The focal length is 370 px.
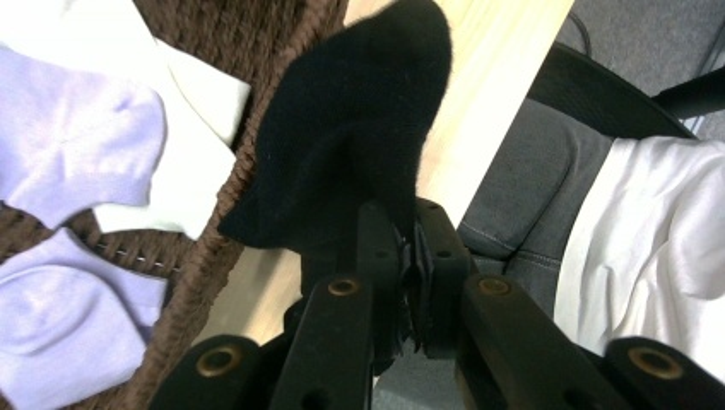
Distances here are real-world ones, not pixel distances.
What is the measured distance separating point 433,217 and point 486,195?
312mm

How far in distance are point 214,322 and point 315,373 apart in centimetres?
22.1

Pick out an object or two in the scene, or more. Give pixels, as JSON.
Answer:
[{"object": "black sock", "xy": [359, 120]}]

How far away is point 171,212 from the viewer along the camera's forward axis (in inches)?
8.26

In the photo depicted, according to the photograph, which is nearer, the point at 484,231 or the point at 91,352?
the point at 91,352

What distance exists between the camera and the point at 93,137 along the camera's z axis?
201 mm

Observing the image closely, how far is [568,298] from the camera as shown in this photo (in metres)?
0.37

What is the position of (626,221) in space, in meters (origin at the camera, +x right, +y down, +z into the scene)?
(0.261, 0.016, 0.365)

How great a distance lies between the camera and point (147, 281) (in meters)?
0.22

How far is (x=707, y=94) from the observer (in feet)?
1.65

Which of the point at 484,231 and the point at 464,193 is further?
the point at 484,231

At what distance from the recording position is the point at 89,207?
0.21 meters

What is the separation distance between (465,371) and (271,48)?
0.701ft

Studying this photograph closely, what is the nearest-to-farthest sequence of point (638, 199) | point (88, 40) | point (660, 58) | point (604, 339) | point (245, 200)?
1. point (245, 200)
2. point (88, 40)
3. point (604, 339)
4. point (638, 199)
5. point (660, 58)

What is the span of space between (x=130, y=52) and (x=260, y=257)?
0.14m

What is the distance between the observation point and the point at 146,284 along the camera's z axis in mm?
220

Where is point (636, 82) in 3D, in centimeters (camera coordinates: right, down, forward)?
(80.9, -36.2, 108.6)

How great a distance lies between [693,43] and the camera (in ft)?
3.63
